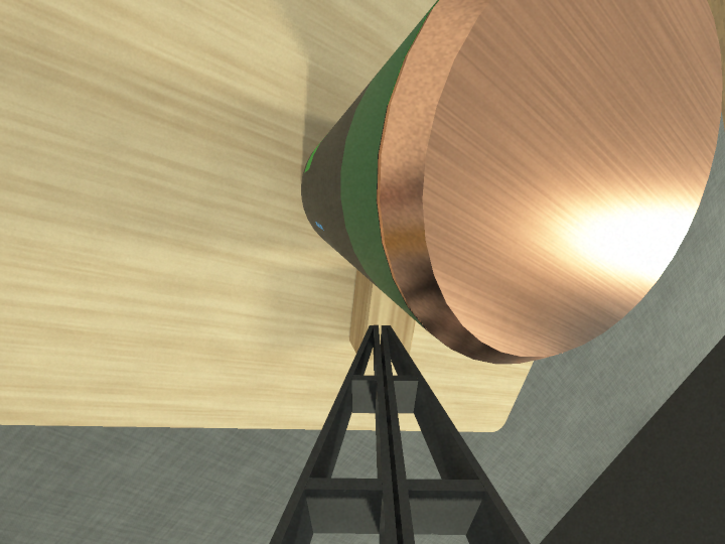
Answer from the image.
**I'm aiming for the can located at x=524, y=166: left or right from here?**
right

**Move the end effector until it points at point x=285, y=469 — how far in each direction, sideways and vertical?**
6.1cm left, then 15.0cm down

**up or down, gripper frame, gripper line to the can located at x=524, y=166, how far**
5.8cm up

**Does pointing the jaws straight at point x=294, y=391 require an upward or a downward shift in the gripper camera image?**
down

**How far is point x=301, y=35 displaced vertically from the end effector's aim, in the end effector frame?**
10.0cm up

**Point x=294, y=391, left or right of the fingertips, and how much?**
5.0cm left

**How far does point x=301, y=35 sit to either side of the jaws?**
3.5cm left

